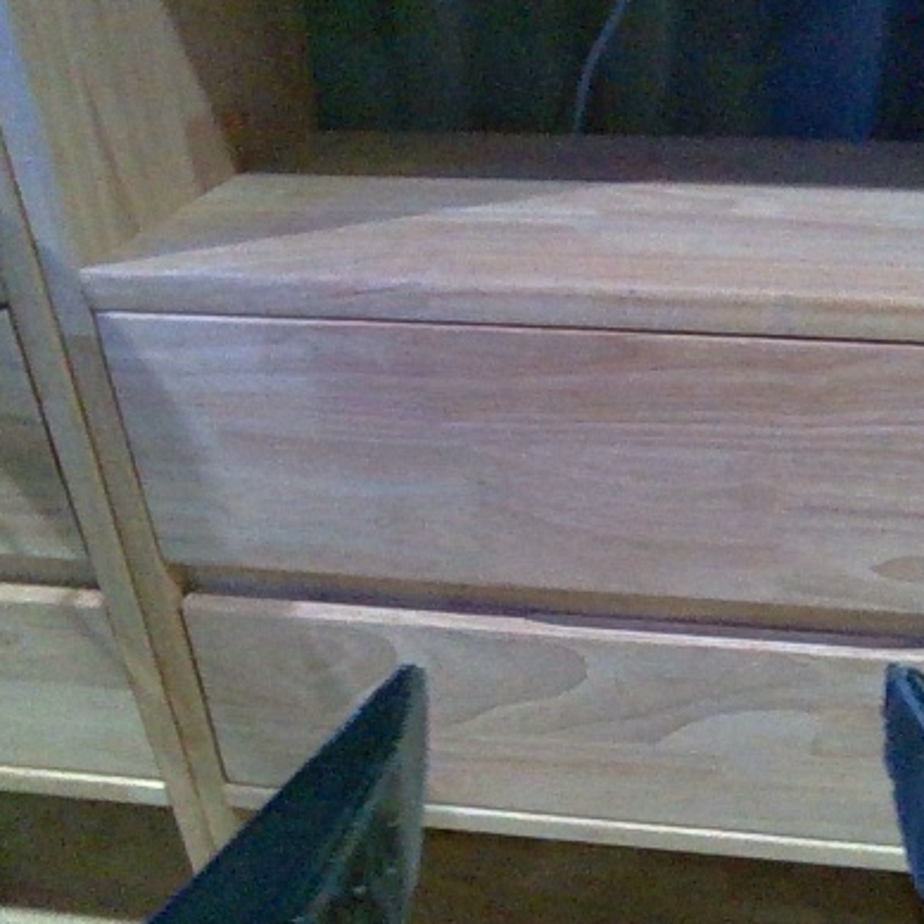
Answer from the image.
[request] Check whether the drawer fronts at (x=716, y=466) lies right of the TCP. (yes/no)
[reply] Yes.
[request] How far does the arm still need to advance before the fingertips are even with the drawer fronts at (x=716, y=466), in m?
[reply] 0.270m.
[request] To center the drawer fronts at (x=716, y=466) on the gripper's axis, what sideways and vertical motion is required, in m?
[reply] 0.050m to the right; 0.120m down.
